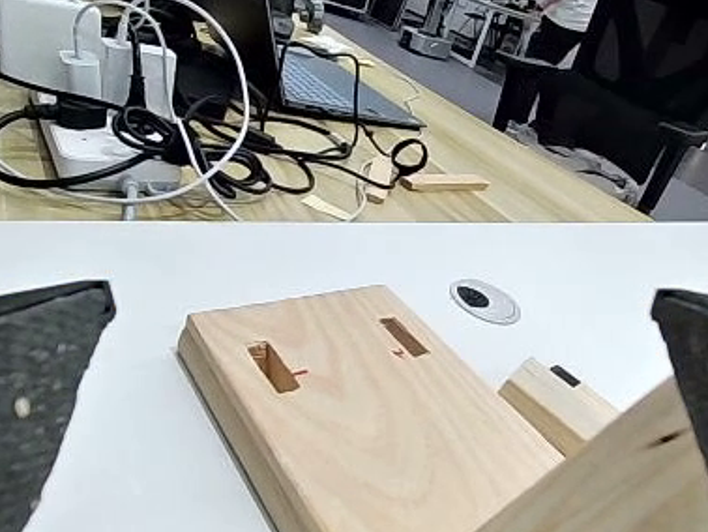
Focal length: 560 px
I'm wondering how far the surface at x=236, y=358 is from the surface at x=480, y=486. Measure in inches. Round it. 5 inches
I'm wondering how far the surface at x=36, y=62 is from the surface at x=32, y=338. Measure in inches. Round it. 20 inches
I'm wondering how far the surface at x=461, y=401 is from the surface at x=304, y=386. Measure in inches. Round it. 3 inches
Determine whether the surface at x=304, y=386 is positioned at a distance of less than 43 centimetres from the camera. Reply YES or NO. YES
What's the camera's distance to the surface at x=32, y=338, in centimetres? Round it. 8 centimetres
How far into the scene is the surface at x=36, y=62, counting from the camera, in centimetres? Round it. 49 centimetres
